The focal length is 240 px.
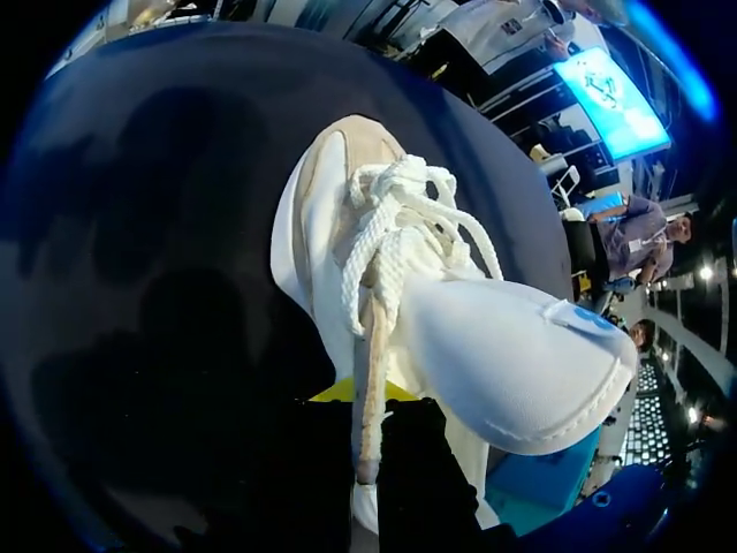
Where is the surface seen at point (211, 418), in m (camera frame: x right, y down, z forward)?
(-0.095, 0.084, 0.110)

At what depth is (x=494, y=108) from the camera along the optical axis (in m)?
1.890

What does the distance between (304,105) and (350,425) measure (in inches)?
9.58

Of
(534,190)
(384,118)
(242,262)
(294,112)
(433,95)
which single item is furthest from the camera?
(534,190)

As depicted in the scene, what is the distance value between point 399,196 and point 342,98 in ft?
0.636

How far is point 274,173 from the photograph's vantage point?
0.157 meters

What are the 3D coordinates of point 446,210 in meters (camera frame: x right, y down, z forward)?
(0.036, -0.032, 0.102)

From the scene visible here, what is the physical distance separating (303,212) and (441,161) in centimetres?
22.1

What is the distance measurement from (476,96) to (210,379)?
3.140 metres

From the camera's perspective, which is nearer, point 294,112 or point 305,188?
point 305,188

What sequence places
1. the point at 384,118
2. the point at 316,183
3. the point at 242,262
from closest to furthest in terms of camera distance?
the point at 316,183
the point at 242,262
the point at 384,118

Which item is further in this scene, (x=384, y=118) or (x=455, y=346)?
(x=384, y=118)

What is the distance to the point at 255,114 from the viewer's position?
15.3 centimetres

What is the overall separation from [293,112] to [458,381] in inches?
9.05

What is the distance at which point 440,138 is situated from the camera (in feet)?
0.898

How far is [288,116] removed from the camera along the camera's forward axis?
0.551 feet

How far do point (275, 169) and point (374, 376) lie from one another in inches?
6.16

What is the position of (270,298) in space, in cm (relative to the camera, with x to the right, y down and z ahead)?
(-6.0, 1.1, 14.4)

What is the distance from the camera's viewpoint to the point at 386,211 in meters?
0.093

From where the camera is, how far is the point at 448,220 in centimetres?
10.5

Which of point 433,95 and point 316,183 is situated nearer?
point 316,183

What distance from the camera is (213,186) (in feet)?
0.436

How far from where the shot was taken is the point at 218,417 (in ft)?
0.369
